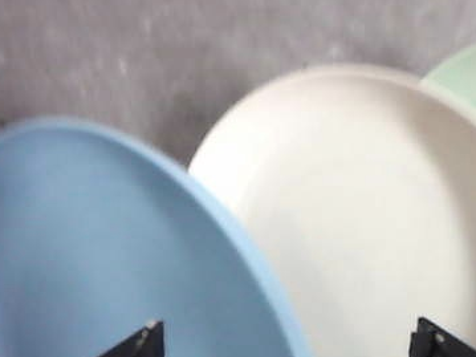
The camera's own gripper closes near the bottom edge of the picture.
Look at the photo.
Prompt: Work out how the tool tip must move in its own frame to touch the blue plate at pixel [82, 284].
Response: left 3.1 inches; down 1.3 inches; forward 3.6 inches

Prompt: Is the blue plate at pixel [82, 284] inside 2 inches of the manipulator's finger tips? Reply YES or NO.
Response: NO

